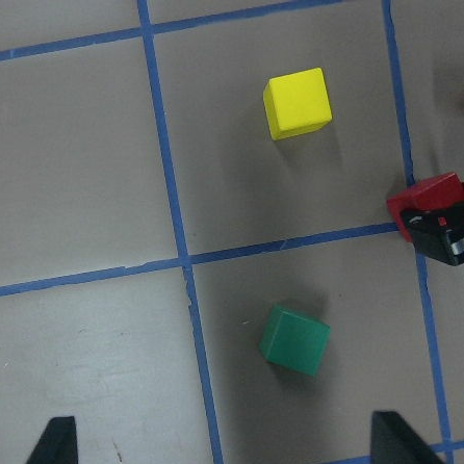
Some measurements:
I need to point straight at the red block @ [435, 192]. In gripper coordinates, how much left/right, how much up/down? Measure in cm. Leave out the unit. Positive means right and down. 21.8, -7.9
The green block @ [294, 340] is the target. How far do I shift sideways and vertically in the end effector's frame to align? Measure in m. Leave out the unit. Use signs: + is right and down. 0.090, 0.058
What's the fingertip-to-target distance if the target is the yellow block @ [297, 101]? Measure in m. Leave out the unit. 0.356
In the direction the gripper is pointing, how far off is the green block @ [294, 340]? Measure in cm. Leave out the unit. 28.6
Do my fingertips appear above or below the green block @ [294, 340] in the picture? below
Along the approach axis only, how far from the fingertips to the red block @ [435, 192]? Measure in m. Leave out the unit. 0.296
